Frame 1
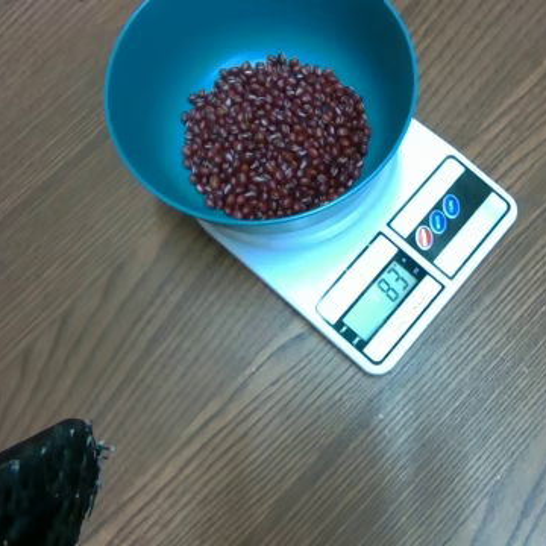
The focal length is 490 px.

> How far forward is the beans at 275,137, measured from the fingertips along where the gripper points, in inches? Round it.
10 inches.
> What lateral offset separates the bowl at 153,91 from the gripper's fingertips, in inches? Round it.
Left: 4 inches.
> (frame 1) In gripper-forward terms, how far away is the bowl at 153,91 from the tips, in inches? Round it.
10 inches.
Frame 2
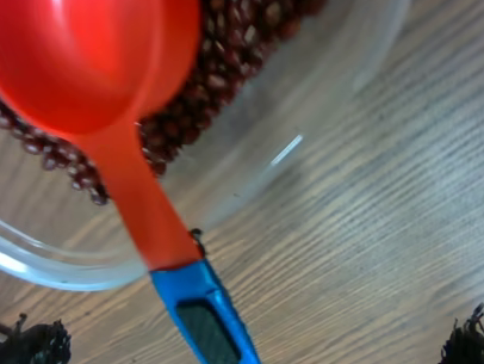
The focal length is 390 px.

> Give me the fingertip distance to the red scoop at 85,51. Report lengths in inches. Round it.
4 inches.
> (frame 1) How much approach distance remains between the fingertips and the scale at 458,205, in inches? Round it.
10 inches.
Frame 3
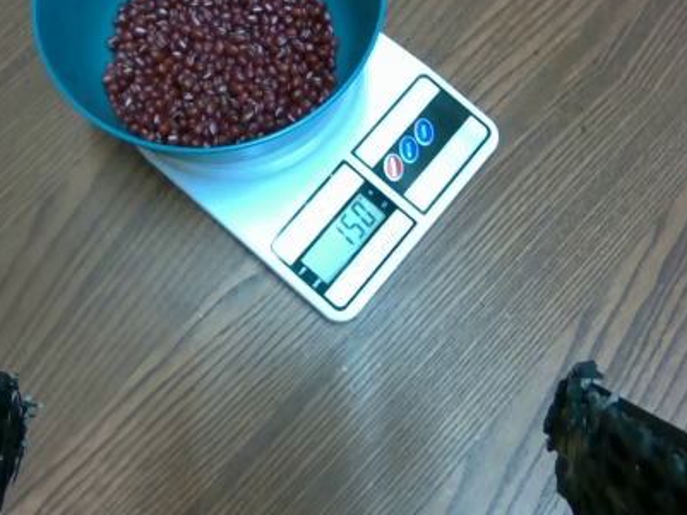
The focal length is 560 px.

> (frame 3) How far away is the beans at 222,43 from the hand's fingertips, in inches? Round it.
10 inches.
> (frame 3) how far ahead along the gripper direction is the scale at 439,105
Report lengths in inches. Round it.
10 inches.
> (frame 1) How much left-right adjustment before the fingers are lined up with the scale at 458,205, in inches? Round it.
Right: 3 inches.
